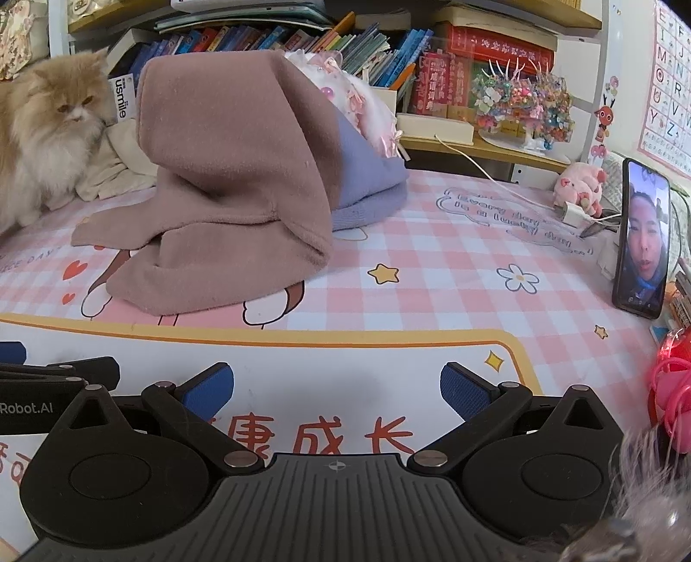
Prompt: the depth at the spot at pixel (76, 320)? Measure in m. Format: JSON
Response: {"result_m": 0.215}

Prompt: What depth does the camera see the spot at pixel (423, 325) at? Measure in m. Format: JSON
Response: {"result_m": 0.222}

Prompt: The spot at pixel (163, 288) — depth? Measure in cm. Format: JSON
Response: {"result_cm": 23.2}

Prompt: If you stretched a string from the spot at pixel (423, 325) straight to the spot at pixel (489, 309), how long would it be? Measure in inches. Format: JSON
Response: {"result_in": 2.4}

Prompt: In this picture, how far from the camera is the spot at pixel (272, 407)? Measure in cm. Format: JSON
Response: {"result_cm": 17.3}

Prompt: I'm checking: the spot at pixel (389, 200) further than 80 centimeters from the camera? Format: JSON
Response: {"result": false}

